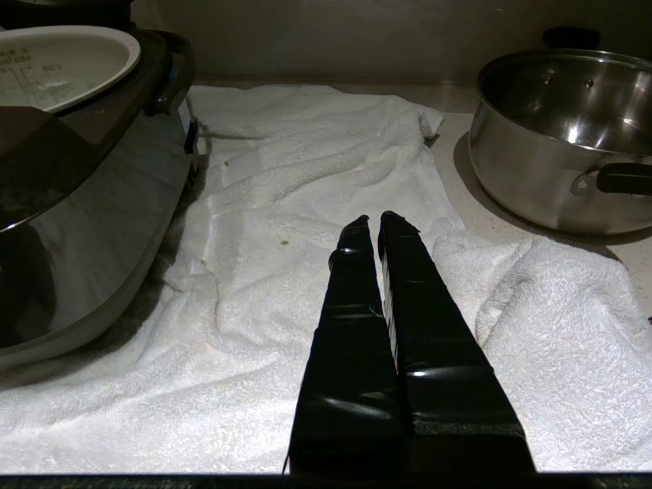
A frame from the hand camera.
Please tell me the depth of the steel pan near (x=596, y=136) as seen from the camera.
51.8 centimetres

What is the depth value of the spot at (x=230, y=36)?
65.0 centimetres

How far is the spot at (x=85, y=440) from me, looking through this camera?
29.8 centimetres

